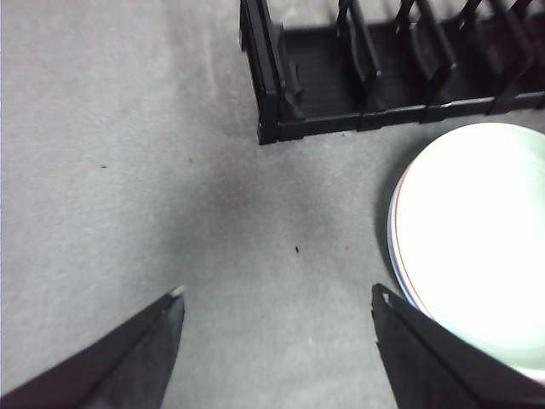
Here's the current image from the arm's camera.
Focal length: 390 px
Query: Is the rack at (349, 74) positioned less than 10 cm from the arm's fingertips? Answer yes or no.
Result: No
